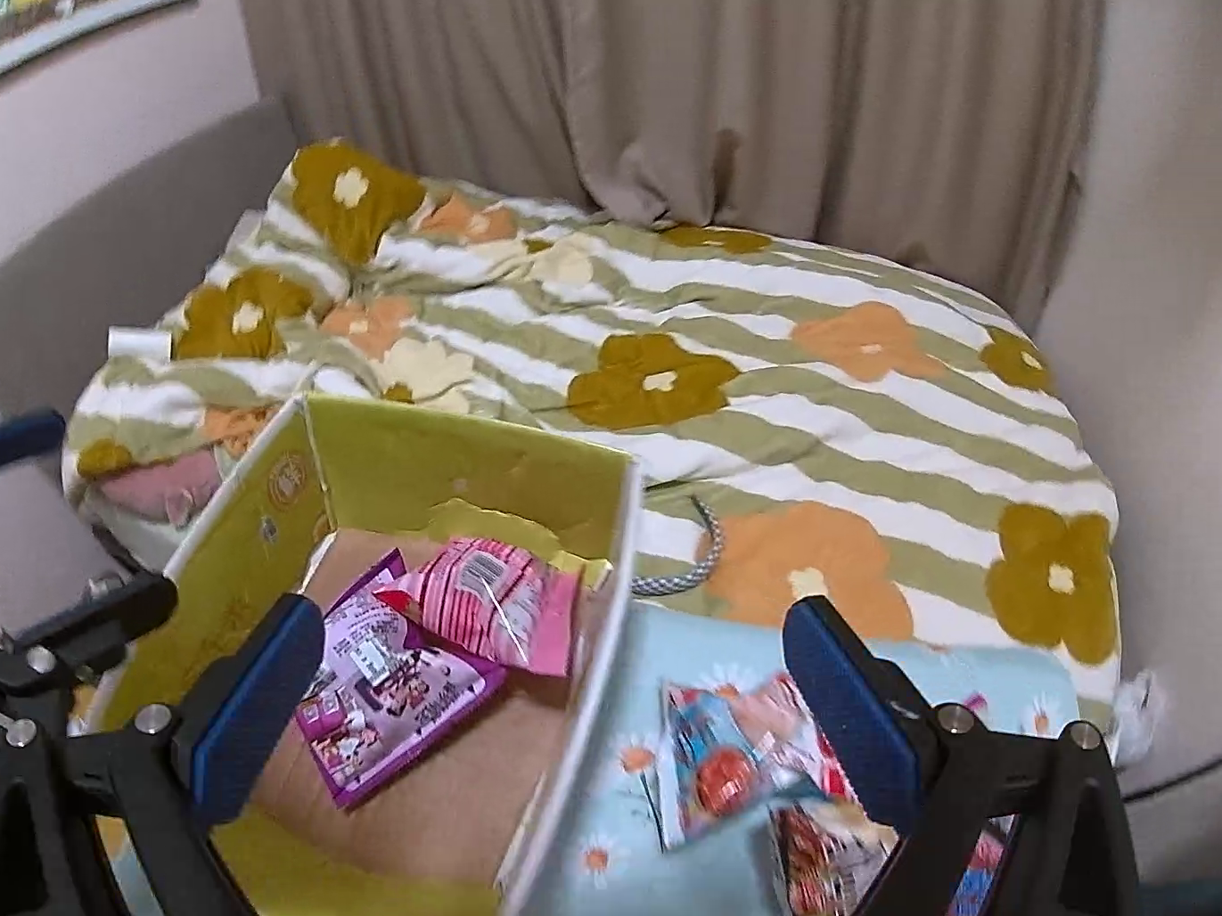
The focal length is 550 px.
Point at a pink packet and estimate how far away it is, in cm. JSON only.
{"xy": [487, 596], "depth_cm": 30.9}
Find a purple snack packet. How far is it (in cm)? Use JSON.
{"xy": [394, 692], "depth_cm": 28.4}
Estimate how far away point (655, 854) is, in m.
0.26
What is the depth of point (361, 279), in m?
1.08
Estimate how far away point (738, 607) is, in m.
0.56
